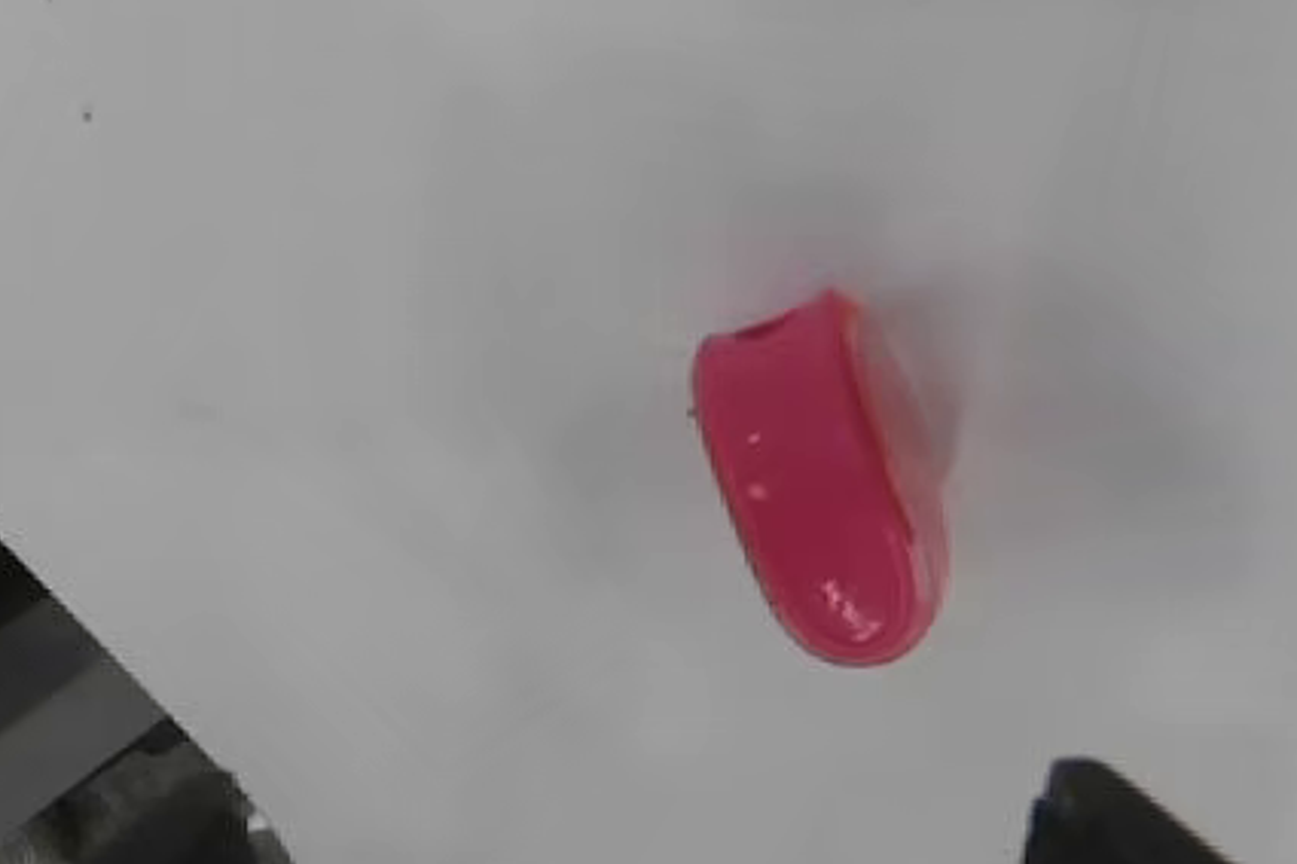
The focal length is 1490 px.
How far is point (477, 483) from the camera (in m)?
0.205
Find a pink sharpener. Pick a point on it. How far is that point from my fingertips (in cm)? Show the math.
Where the fingertips would meet: at (628, 809), depth ≈ 12.1 cm
Pink sharpener: at (816, 444), depth ≈ 16.0 cm
Forward = object depth − fingertip depth = 16.0 − 12.1 = 3.9 cm
Right of the fingertips ≈ 2.0 cm
Down from the fingertips ≈ -3.1 cm
Total distance = √(forward² + right² + down²) = √(3.9² + 2.0² + (-3.1)²) = 5.4 cm
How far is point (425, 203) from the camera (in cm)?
19.1
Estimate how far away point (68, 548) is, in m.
0.220
